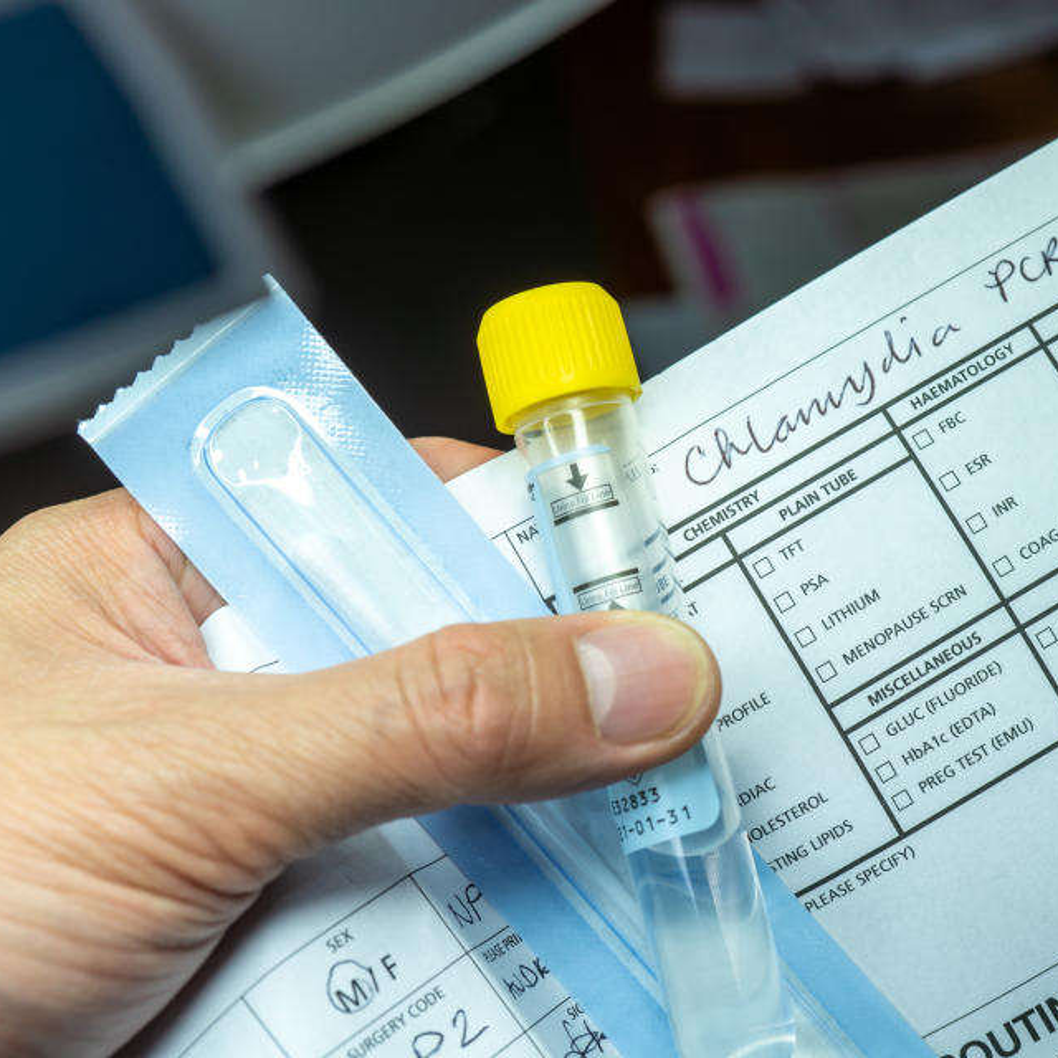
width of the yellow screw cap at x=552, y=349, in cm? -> 1.7 centimeters.
